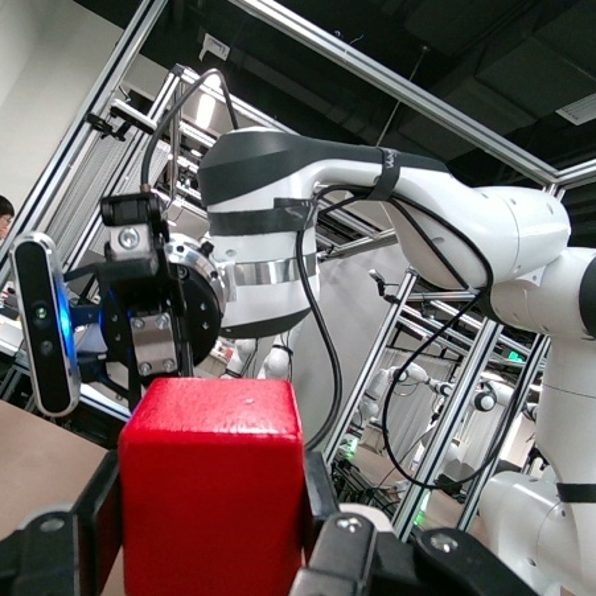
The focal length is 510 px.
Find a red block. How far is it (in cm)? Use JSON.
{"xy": [210, 449], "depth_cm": 13.6}
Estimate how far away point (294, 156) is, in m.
0.450
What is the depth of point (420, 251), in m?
0.561
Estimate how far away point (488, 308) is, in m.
0.662
